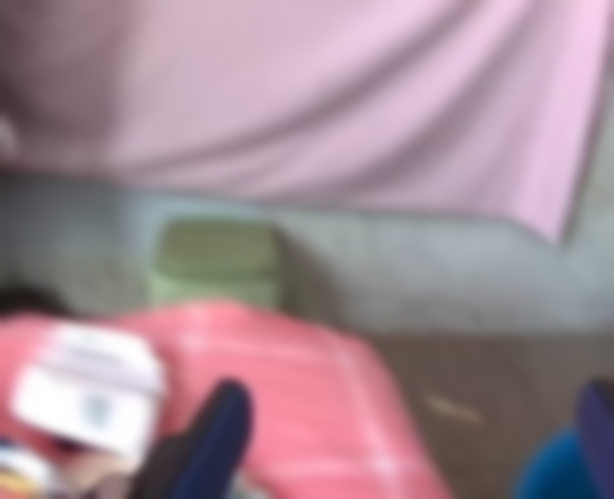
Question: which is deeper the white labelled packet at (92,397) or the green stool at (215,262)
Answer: Of the two, the white labelled packet at (92,397) and the green stool at (215,262), the farther is the green stool.

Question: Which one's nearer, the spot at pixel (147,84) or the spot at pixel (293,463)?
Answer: Depth-wise, of the spot at pixel (147,84) and the spot at pixel (293,463), the nearer is the spot at pixel (293,463).

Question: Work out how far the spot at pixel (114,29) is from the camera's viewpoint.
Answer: Measured from the camera, the spot at pixel (114,29) is 83 cm away.

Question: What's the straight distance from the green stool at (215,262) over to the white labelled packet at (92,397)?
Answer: The white labelled packet at (92,397) lies at a distance from the green stool at (215,262) of about 62 cm.

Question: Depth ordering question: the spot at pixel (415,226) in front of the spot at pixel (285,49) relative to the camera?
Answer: no

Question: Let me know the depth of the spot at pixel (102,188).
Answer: The spot at pixel (102,188) has a depth from the camera of 100 cm.

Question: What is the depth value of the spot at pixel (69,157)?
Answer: The spot at pixel (69,157) lies at roughly 93 cm from the camera.

